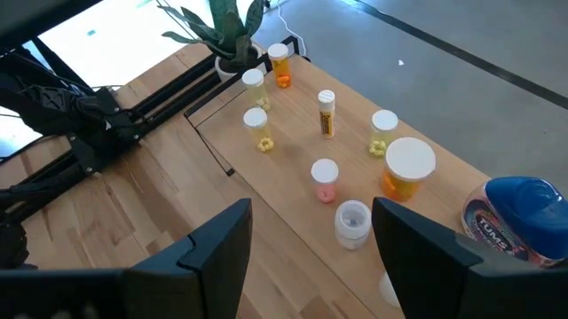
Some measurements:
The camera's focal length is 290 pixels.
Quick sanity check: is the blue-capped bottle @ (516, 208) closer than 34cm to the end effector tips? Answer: Yes
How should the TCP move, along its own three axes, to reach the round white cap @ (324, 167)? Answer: 2.4cm to the right; 5.0cm down; 16.7cm forward
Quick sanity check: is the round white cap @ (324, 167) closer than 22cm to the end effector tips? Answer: Yes
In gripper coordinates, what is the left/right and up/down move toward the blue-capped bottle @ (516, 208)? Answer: 16.0cm to the right; 5.3cm down
